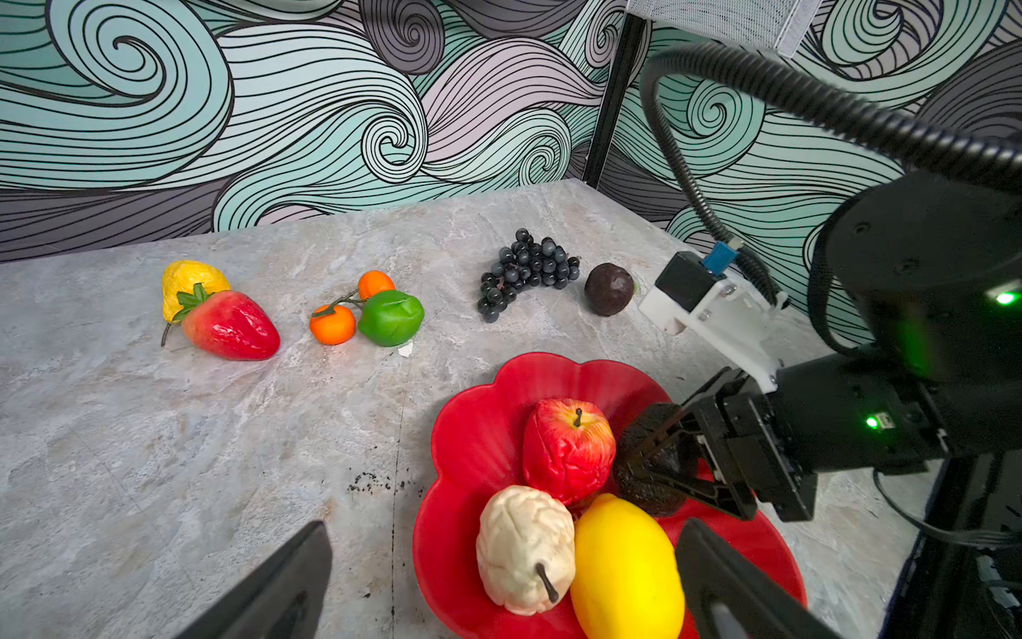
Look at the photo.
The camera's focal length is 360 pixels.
Let's figure out how wide the strawberry is. No need to be exact. Reply in plain English.
Probably around 6 centimetres.
Seen from the camera, which is farther off, the yellow fruit at pixel x=186, y=271 or the dark fruit at pixel x=608, y=285? Reply in plain English.
The dark fruit is further away.
Measure how far the strawberry at pixel x=229, y=327 and the dark fruit at pixel x=608, y=285 are from each other. No need to be exact. Reply in plain English.
Roughly 40 centimetres in a straight line.
